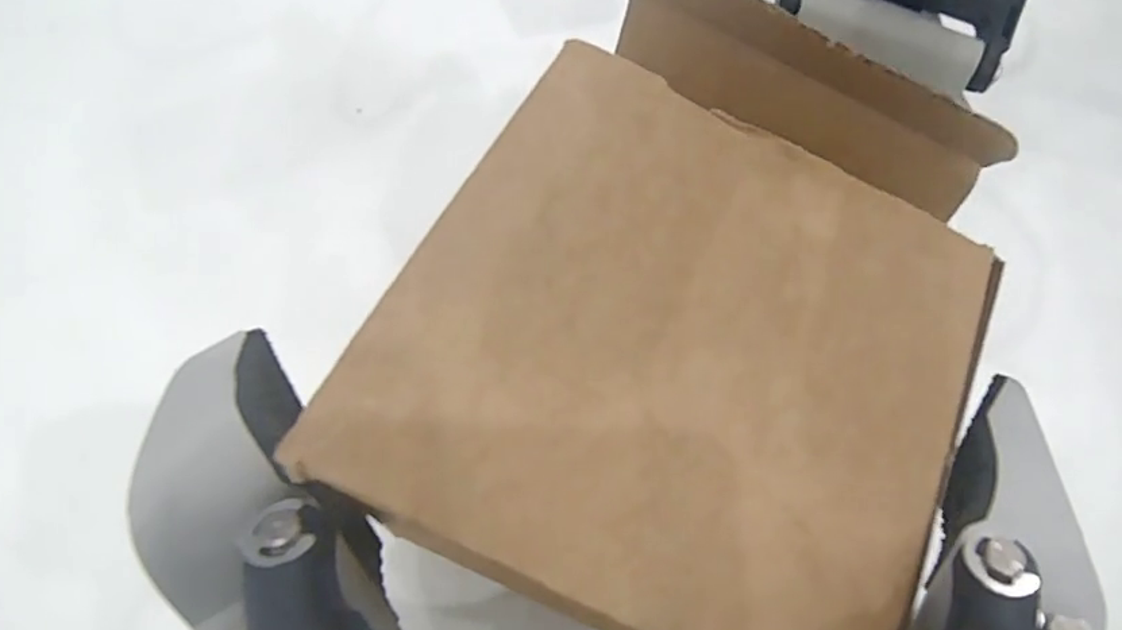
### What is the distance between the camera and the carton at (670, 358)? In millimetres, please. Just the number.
102

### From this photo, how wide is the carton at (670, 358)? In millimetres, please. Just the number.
92

